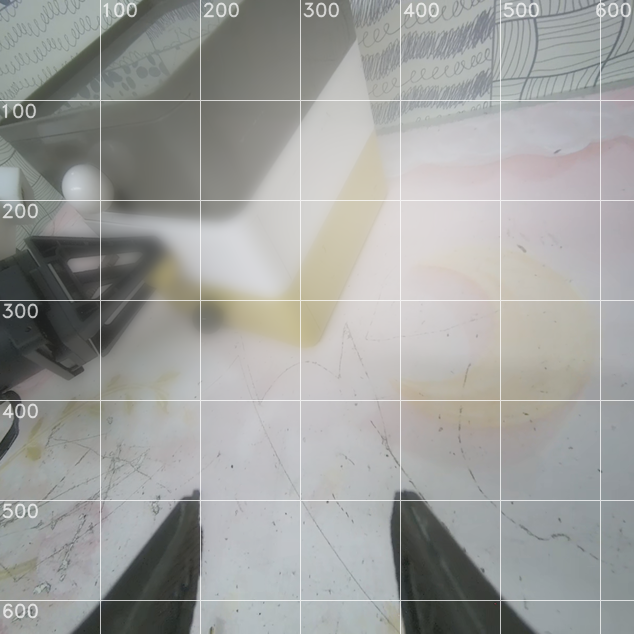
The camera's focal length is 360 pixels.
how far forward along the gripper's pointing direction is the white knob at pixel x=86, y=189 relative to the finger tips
Roughly 163 millimeters
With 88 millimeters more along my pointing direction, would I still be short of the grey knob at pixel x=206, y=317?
Yes
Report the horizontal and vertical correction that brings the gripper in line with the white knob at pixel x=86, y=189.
130 millimeters left; 52 millimeters up
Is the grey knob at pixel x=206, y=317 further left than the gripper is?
Yes
